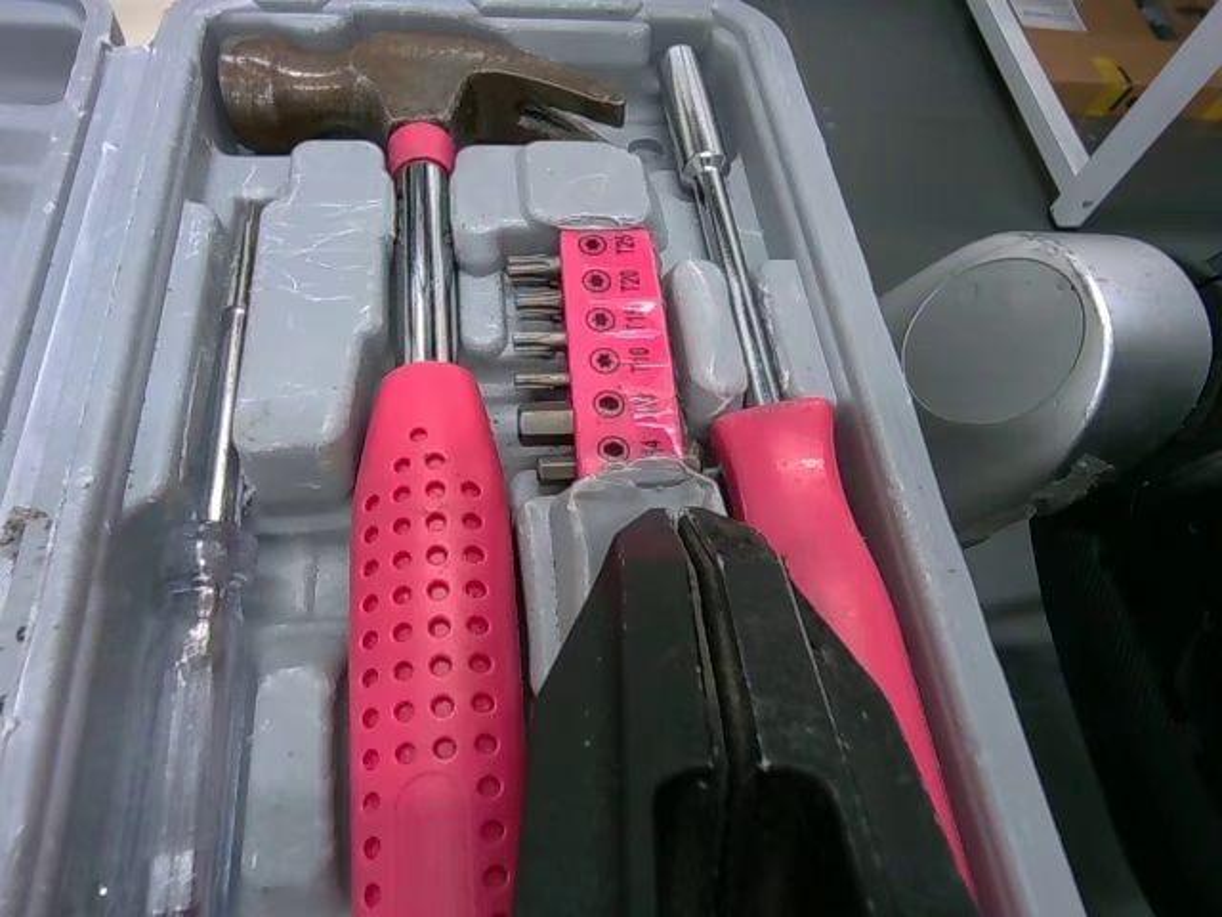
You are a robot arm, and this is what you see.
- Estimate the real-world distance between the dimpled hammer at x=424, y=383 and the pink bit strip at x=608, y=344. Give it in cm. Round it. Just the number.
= 3
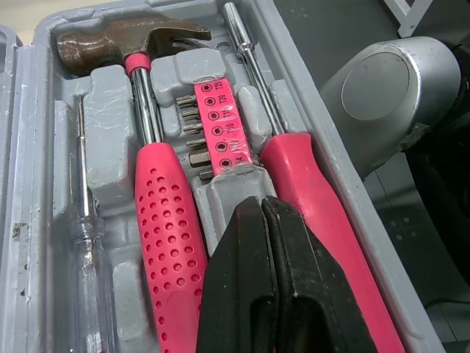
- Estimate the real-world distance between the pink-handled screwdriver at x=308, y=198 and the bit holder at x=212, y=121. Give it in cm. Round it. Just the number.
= 5
